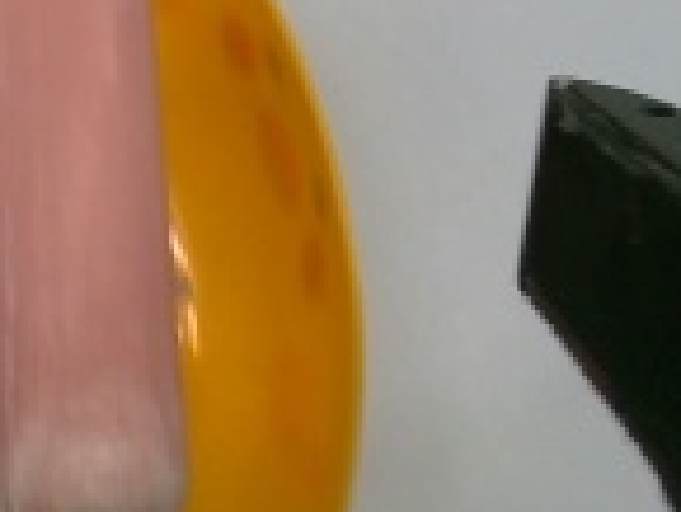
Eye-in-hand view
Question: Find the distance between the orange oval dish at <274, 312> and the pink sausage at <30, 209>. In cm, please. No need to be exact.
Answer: Approx. 5 cm.

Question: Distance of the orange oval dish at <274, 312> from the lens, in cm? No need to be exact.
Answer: Approx. 14 cm.

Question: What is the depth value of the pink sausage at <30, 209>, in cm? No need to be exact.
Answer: Approx. 10 cm.

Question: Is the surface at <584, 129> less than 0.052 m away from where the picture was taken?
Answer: No.

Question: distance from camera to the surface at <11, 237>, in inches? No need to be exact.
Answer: Approx. 4 in.

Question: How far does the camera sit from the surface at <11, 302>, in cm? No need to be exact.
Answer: Approx. 10 cm.

